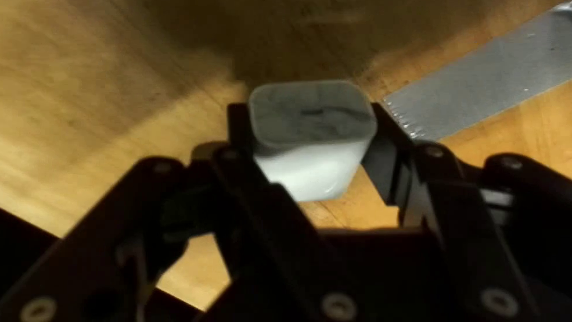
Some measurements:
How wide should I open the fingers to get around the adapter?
4.0cm.
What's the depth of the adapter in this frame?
14.6cm.
